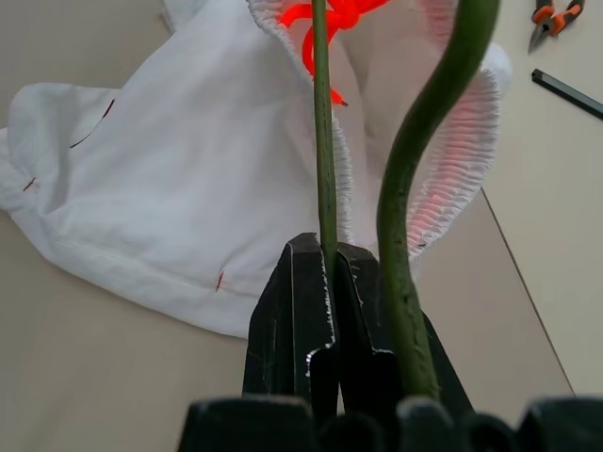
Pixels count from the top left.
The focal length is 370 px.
the surface at (x=170, y=419) to the surface at (x=220, y=274) straight line (cm) = 7
larger camera distance the surface at (x=154, y=315) or the surface at (x=205, y=102) = surface at (x=205, y=102)
lens-to-surface at (x=124, y=110) distance (cm) = 22
closer one (the surface at (x=223, y=222), the surface at (x=438, y=349)) = surface at (x=438, y=349)
the surface at (x=205, y=102)–the surface at (x=124, y=110) distance (cm) = 5
the surface at (x=154, y=315) / the surface at (x=438, y=349) distance (cm) = 16
the surface at (x=220, y=274) distance from lens (cm) = 20
depth of the surface at (x=170, y=419) (cm) = 17
